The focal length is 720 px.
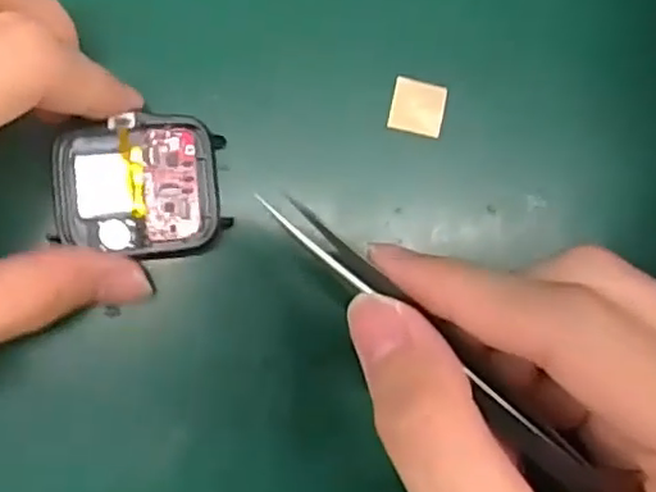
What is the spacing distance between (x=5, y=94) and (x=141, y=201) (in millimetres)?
58

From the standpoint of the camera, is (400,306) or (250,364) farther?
(250,364)

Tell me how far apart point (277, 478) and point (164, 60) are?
0.452 feet

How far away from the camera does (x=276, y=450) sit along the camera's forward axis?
0.21m

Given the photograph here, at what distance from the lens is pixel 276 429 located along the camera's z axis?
21.4 cm

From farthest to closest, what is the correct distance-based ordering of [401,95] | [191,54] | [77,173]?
[191,54] > [401,95] > [77,173]

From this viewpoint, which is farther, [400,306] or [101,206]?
[101,206]

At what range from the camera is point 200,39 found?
0.24 meters

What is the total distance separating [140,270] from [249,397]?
54 mm

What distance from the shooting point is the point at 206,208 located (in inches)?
7.65

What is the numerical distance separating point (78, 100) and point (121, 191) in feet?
0.11

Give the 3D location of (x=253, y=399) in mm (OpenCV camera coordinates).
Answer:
(-23, 46, 214)

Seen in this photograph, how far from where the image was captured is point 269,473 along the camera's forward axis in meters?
0.21

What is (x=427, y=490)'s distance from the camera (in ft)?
0.49

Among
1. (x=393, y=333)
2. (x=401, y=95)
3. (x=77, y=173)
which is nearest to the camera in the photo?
(x=393, y=333)

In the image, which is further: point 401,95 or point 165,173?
point 401,95

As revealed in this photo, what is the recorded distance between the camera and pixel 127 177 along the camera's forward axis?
0.19 m

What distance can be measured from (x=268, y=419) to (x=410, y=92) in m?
0.10

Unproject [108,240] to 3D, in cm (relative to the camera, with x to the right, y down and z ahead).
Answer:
(-5.9, -0.1, 18.7)

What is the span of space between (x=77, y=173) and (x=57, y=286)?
33mm

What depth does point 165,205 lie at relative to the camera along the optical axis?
0.19 meters

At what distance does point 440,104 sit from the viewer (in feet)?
0.70

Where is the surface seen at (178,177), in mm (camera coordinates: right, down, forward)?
(-41, -19, 192)
